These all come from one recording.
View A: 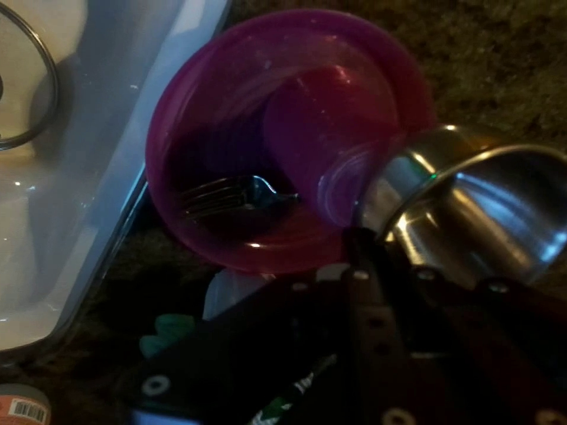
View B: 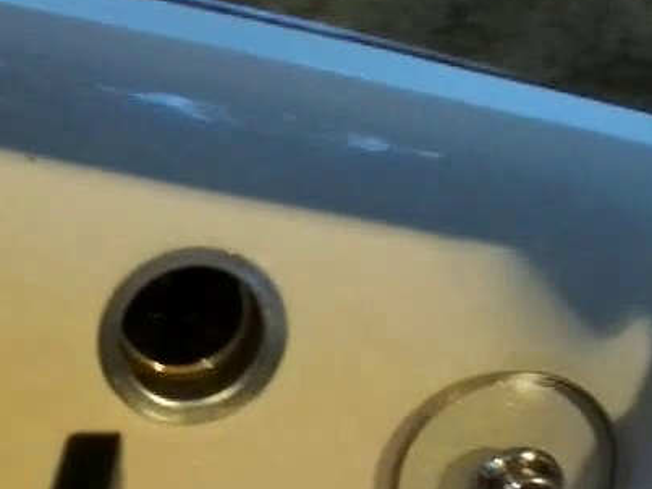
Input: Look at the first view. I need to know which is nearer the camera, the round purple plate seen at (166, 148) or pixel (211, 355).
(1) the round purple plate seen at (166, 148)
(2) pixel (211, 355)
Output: 2
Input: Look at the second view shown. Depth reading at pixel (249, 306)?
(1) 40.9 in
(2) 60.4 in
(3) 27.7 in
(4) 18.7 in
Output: 3
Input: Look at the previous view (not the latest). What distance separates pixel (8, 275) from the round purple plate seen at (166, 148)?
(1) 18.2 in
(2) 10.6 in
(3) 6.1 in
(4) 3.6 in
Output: 2
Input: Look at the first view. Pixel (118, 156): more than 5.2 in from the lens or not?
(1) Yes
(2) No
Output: 1
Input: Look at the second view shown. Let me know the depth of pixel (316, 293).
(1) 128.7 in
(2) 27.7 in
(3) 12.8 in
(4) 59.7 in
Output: 2
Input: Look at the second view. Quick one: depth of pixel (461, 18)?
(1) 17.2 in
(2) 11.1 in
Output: 1
